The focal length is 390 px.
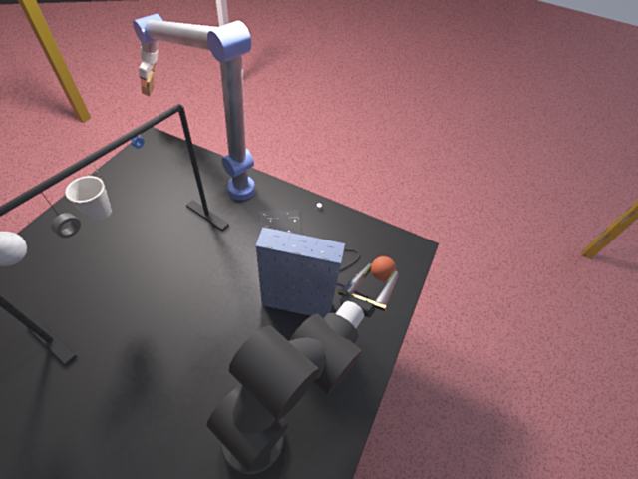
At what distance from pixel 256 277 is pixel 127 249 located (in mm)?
396

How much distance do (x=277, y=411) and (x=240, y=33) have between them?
784 mm

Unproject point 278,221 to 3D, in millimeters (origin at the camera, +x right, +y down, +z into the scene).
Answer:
(-129, -59, 1236)

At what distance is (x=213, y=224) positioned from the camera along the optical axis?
1.210 m

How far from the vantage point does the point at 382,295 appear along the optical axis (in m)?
0.829

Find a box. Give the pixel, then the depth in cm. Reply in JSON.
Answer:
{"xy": [297, 271], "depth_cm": 89.1}

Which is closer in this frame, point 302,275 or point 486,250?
point 302,275

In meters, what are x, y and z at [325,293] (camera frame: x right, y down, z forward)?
(0.016, 0.133, 0.947)

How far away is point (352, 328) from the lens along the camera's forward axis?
2.502 feet

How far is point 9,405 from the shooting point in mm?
875

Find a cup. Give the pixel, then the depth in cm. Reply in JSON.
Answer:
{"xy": [87, 191], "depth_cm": 87.6}

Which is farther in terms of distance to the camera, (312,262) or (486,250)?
(486,250)

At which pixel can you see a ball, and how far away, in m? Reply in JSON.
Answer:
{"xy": [383, 268], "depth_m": 0.876}

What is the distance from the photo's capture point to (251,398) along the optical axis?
65.0 centimetres

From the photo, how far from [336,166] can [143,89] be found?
119.6cm

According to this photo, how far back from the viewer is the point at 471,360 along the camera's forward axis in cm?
167.7

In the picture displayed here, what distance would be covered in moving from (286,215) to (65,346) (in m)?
0.691

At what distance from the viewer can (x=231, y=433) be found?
69.5cm

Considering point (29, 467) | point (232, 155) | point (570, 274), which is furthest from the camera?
point (570, 274)

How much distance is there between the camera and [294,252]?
0.836m
